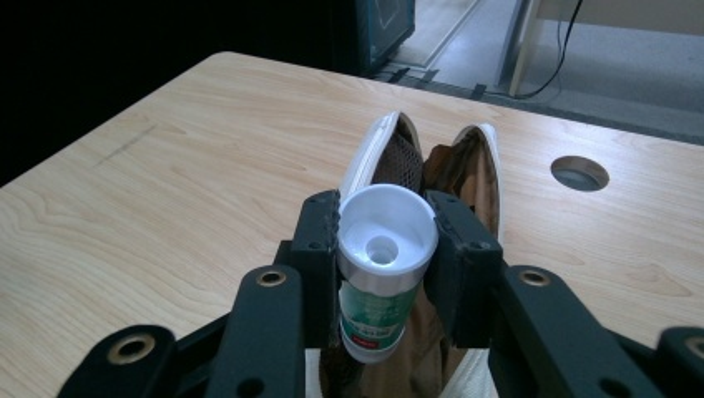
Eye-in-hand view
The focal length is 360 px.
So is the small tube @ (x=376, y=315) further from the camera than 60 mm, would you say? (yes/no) yes
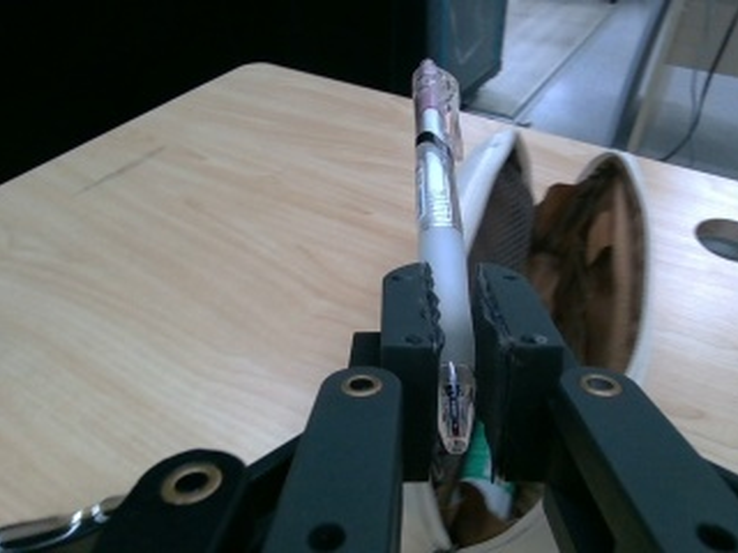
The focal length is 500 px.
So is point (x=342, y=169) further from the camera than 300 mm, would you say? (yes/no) yes
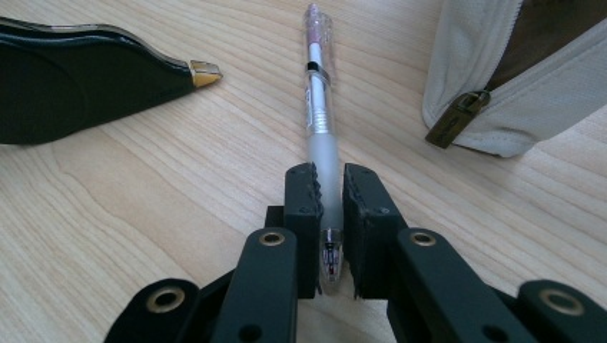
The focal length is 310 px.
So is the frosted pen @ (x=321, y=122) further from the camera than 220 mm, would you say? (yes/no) no
